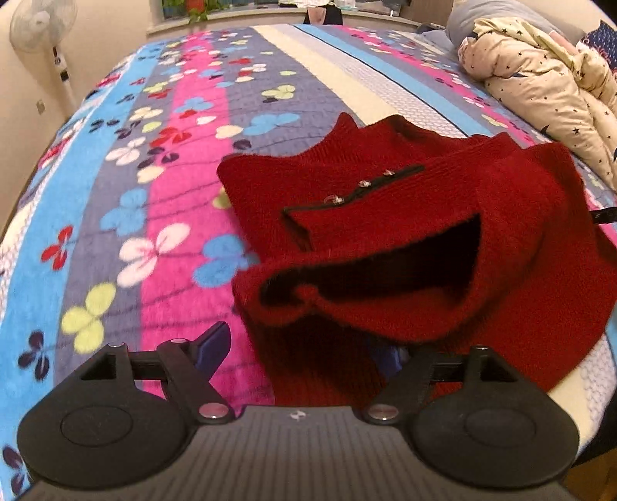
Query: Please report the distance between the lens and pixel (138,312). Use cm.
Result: Approximately 21.2 cm.
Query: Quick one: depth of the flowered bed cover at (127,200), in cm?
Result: The camera is 29.5 cm from the flowered bed cover at (127,200).
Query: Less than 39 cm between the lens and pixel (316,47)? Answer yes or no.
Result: no
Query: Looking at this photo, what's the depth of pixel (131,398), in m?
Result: About 0.057 m.
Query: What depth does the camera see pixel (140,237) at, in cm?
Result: About 26.2 cm.
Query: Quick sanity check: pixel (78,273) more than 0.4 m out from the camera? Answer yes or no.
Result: no
